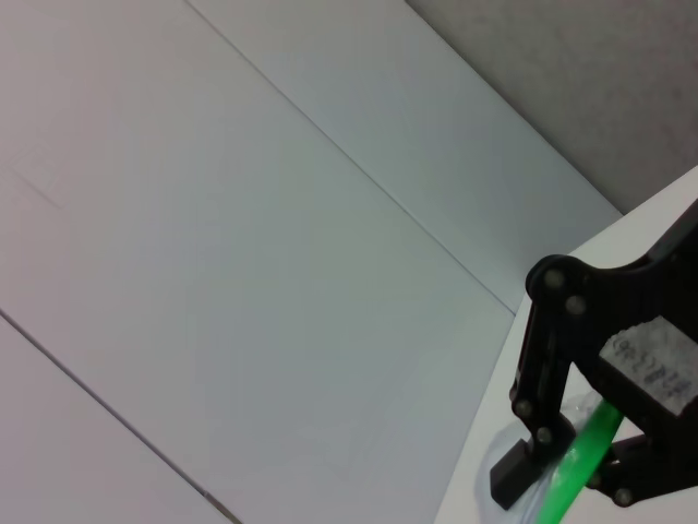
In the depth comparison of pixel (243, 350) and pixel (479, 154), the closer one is pixel (243, 350).
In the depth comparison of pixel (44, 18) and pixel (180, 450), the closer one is pixel (180, 450).
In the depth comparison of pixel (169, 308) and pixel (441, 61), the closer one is pixel (169, 308).
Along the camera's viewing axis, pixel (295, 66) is 64.7 centimeters out.
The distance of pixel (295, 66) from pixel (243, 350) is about 29.7 centimeters.
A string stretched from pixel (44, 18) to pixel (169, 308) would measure 25.0 centimeters.
